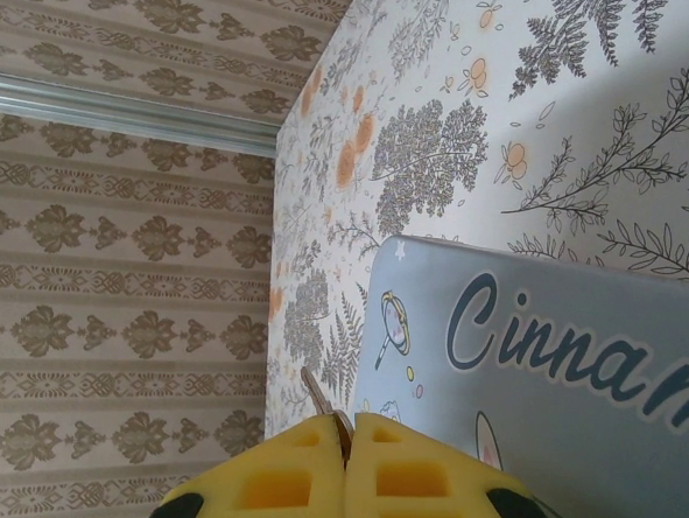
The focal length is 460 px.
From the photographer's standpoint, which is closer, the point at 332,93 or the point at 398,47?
the point at 398,47

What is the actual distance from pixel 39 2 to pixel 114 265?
329 mm

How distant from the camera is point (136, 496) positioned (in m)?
0.607

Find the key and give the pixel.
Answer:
(315, 391)

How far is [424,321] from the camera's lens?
126 mm

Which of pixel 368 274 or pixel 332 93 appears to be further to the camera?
pixel 332 93

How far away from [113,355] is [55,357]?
0.236 feet

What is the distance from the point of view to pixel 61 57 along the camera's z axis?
57.2 centimetres

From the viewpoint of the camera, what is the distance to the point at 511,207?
201 millimetres

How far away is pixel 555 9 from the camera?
0.186 meters

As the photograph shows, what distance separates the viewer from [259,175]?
0.751m

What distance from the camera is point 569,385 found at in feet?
0.280

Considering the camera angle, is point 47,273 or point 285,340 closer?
point 285,340

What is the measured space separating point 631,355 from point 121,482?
69.6 cm

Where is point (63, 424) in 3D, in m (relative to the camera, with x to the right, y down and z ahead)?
(-0.374, 0.219, 0.591)

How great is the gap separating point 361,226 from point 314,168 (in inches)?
6.18

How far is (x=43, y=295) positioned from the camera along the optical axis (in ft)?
1.996

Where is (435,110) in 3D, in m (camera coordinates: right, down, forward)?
(0.053, -0.087, 0.267)
